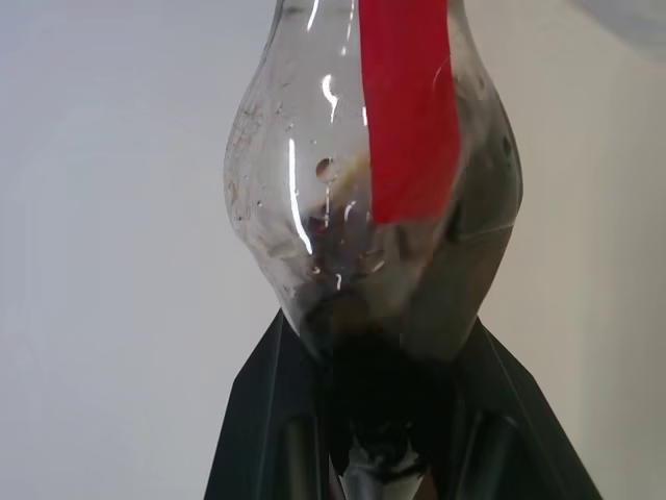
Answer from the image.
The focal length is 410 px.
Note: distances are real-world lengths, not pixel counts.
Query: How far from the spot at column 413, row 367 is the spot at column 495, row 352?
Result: 0.015 m
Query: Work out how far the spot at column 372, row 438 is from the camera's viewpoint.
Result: 0.069 m
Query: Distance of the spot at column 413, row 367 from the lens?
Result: 0.064 m
